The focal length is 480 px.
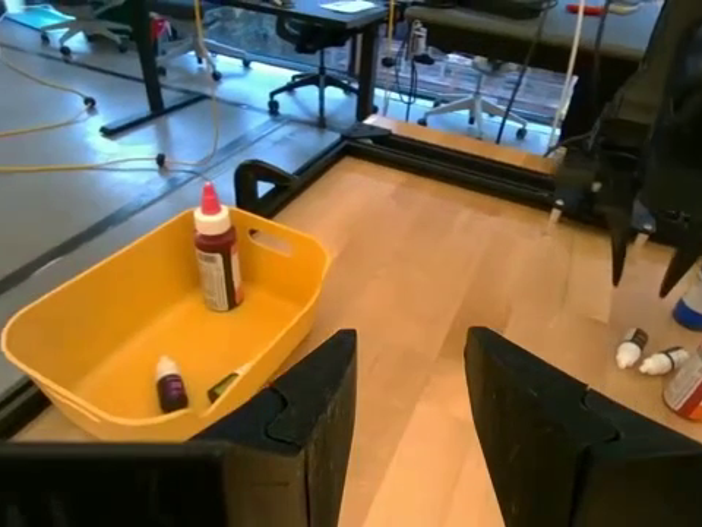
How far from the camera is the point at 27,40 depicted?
3.919 metres

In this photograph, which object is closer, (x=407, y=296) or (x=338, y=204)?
(x=407, y=296)

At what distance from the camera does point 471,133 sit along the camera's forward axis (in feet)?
9.255

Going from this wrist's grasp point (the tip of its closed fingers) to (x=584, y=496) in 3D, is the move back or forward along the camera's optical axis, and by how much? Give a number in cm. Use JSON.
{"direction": "back", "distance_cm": 5.1}

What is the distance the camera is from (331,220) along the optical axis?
1.855 ft

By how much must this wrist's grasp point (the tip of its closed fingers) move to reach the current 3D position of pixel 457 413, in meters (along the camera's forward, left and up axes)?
(0.253, -0.067, -0.096)

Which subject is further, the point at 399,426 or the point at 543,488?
the point at 399,426

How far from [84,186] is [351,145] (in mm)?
1994

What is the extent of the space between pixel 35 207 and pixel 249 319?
2.116 meters

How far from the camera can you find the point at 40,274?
1755mm

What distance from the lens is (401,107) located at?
3.064m

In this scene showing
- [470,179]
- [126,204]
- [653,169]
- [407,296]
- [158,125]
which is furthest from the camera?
[158,125]

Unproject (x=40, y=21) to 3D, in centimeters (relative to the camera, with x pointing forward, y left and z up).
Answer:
(401.7, 257.0, 200.6)

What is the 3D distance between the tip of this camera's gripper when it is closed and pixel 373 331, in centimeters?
32.1

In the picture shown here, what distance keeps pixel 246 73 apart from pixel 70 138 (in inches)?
57.63

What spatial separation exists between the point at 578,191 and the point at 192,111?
2.876 metres

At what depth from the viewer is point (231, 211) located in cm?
42.2

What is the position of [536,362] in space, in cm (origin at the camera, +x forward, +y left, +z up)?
(8.4, -3.4, -1.8)

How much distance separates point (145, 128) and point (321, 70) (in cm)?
117.6

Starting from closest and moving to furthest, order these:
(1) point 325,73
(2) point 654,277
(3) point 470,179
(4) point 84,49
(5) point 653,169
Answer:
1. (5) point 653,169
2. (2) point 654,277
3. (3) point 470,179
4. (1) point 325,73
5. (4) point 84,49

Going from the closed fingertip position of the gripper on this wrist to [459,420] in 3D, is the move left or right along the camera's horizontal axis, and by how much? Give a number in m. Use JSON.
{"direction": "right", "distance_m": 0.068}

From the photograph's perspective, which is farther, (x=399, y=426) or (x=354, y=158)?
(x=354, y=158)

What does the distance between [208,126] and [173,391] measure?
2780 millimetres

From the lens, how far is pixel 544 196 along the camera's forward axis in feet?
1.996

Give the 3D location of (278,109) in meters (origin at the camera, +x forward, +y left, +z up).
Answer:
(3.167, 0.476, 1.024)

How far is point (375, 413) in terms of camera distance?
1.179 feet

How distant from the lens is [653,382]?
0.396 meters
